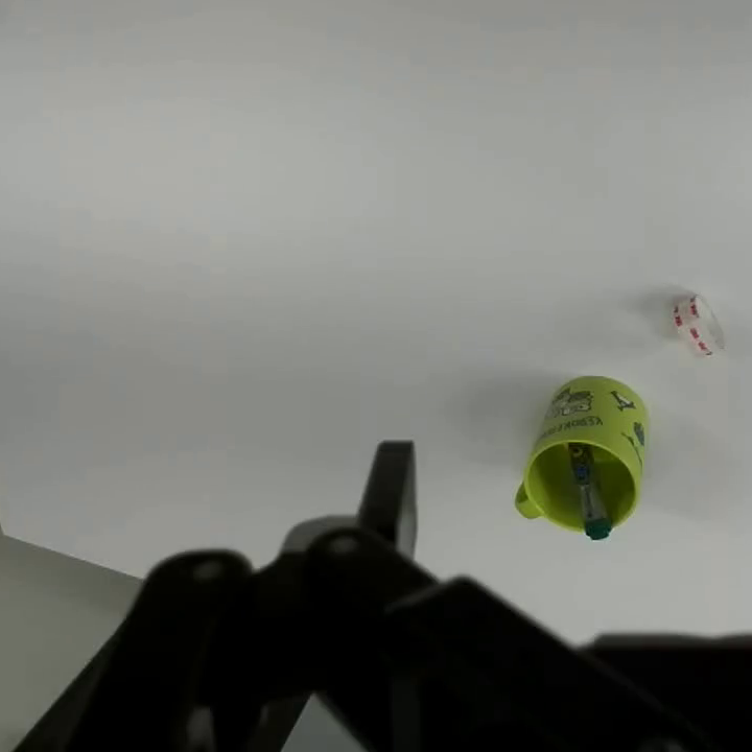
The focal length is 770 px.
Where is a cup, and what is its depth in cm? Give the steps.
Position in the image: (594, 424)
Opposite edges: (566, 528), (615, 380)
Span in pixels = √((615 - 566)² + (528 - 380)²) = 156 px
Physical span ≈ 12.4 cm
Distance = focal length × physical span / span in pixels = 770 × 12.4 / 156 = 61.2 cm
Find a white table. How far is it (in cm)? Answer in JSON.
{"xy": [259, 314], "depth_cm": 68.1}
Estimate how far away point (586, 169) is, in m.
0.541
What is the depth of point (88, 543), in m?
0.917
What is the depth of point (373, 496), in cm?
13.2
